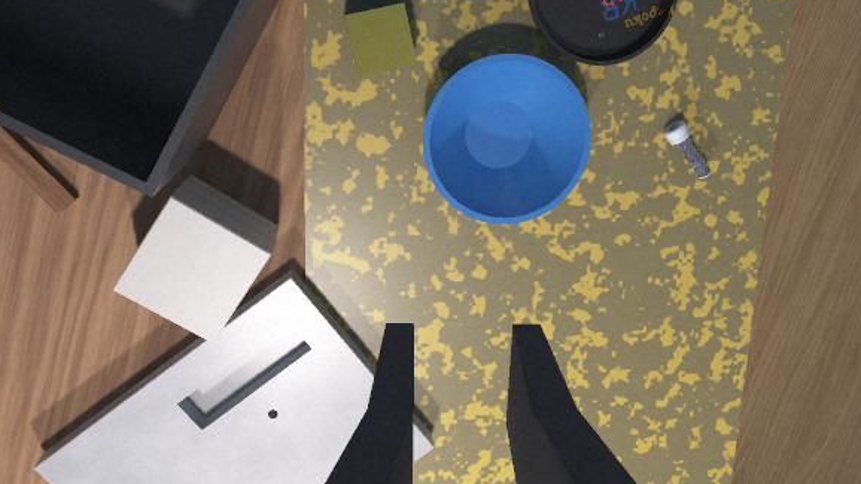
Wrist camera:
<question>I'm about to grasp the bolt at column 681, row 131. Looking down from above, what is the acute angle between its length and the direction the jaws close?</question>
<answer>around 51 deg</answer>
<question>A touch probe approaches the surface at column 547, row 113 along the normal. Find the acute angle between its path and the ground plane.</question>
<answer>around 46 deg</answer>
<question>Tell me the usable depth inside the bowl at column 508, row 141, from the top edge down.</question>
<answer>around 2.2cm</answer>
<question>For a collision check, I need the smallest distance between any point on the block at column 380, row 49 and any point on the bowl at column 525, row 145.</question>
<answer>around 1.6cm</answer>
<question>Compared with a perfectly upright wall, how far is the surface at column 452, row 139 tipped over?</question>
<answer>around 46 deg</answer>
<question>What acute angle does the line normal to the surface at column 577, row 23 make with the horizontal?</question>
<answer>around 90 deg</answer>
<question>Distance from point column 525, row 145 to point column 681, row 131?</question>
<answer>around 8.4cm</answer>
